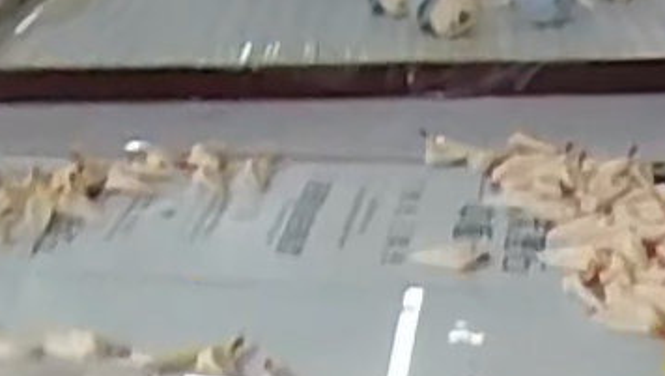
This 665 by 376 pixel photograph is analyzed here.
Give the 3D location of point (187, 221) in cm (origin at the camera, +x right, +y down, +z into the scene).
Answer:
(-3.8, 0.9, 31.6)

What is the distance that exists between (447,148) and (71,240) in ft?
0.349

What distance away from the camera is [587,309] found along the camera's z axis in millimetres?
258

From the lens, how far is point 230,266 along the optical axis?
29.7 cm

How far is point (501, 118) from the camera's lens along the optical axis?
15.16 inches

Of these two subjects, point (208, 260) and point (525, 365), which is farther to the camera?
point (208, 260)

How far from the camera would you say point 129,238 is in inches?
12.31

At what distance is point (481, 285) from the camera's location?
0.276m

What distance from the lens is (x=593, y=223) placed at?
29.1 cm

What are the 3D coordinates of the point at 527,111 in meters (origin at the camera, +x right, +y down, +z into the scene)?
(0.065, -0.025, 0.384)

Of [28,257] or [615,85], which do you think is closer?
[28,257]

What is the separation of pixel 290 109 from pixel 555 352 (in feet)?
0.541

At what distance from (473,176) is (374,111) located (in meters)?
0.062

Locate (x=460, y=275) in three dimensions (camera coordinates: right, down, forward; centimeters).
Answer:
(3.1, 2.1, 27.9)

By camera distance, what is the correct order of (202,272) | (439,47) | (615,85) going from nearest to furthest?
1. (202,272)
2. (615,85)
3. (439,47)

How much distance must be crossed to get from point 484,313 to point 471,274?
18 millimetres

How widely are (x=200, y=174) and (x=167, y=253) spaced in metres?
0.035

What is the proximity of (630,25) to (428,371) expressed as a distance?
22.8 cm

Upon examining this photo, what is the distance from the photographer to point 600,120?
1.272ft

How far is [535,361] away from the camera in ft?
0.798

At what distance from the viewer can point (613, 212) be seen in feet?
0.966

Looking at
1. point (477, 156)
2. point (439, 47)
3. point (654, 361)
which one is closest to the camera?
point (654, 361)

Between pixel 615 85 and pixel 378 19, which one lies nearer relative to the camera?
pixel 615 85
